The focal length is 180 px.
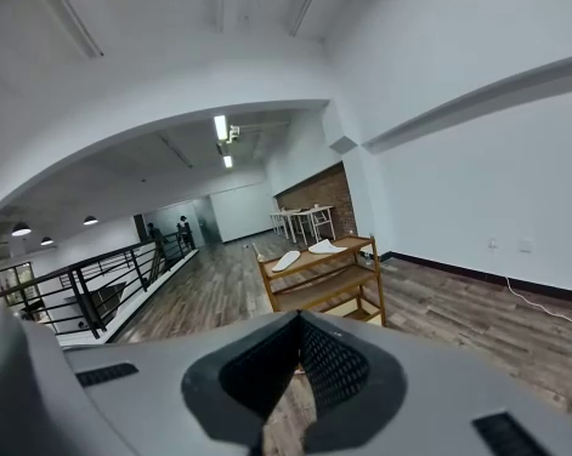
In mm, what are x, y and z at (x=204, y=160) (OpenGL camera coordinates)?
(-2746, 2237, -5734)

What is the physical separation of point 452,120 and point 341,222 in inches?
91.69

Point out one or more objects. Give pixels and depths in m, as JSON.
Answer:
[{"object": "slippers", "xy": [286, 261], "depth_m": 1.075}]

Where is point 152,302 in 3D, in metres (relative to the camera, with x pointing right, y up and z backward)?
(-2.293, -1.272, -2.683)

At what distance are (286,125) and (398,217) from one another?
3303 mm

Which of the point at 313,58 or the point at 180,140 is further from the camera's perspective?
the point at 180,140

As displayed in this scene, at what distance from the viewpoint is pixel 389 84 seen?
1288 millimetres

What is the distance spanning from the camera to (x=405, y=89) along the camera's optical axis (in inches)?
45.92

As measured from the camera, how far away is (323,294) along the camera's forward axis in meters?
1.00

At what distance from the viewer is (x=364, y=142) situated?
1.88 meters

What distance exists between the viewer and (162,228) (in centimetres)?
580.0

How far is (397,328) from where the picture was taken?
1065 millimetres

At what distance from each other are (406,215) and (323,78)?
6.407 ft

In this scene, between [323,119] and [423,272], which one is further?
[323,119]

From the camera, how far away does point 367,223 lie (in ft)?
7.23

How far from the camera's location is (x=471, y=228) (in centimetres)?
110.7

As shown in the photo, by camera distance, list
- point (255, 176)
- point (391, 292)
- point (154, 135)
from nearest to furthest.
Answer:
point (391, 292)
point (154, 135)
point (255, 176)

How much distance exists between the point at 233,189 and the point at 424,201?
573.0 centimetres
